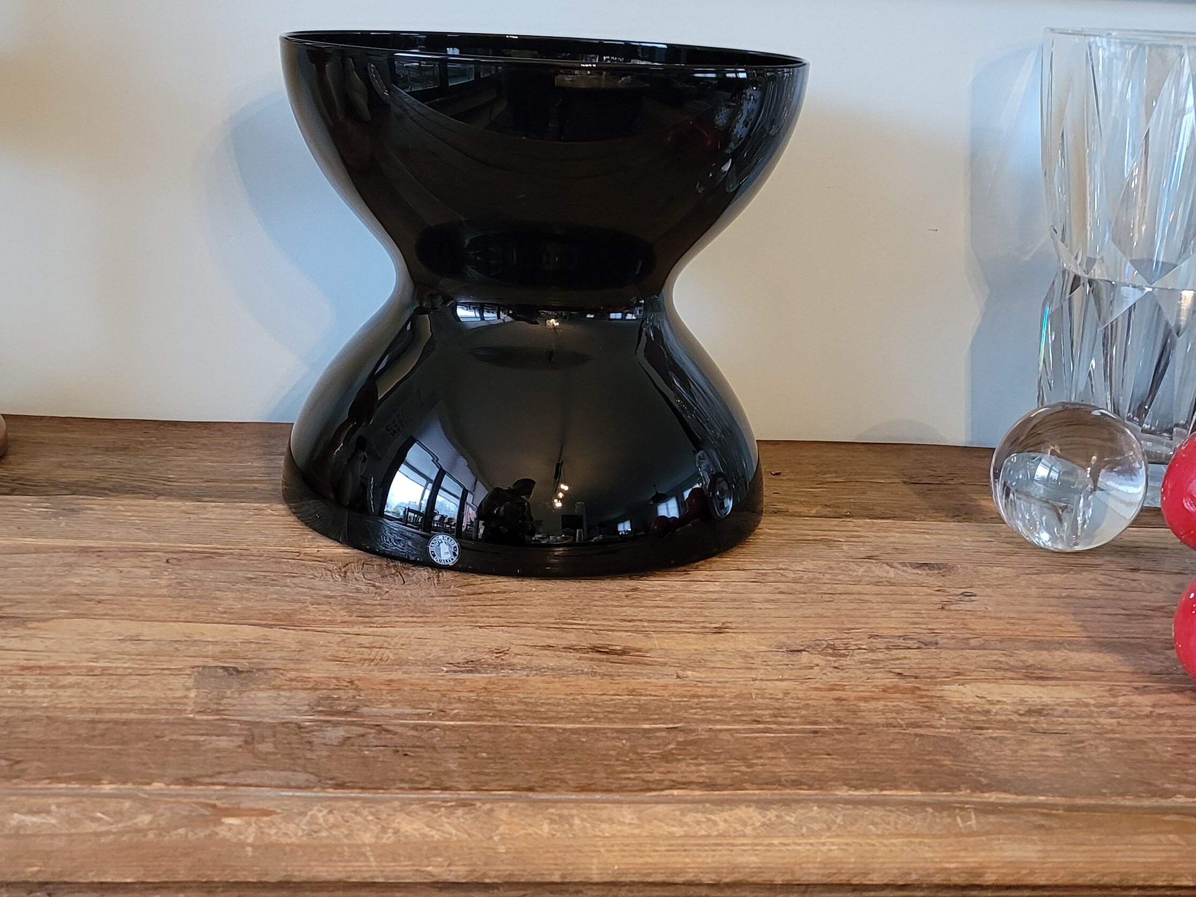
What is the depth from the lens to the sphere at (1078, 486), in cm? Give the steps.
Edge pixels: (990, 474), (1146, 474)
Real size across the view ~ 8.5 cm
Size in pixels = 1146 - 990 = 156 px
Focal length ~ 1610 px
Depth = focal length * real size / size in pixels = 1610 * 8.5 / 156 = 87.7 cm
